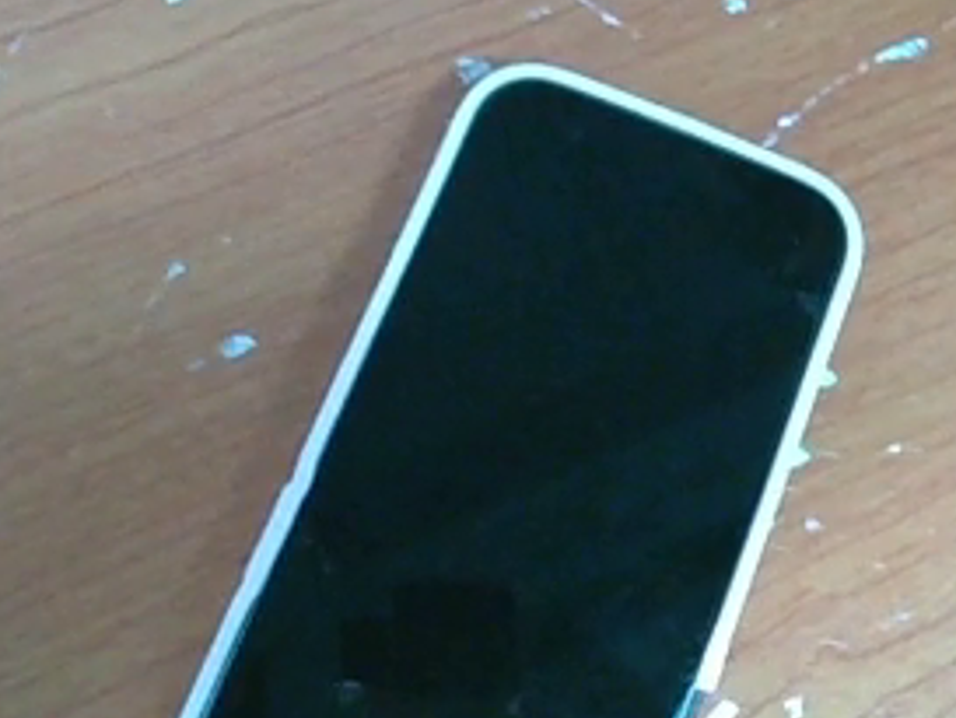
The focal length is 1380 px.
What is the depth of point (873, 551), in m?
0.234
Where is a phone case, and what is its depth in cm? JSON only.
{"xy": [716, 712], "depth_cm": 22.6}
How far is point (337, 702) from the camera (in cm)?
21.8
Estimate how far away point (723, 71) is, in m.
0.258
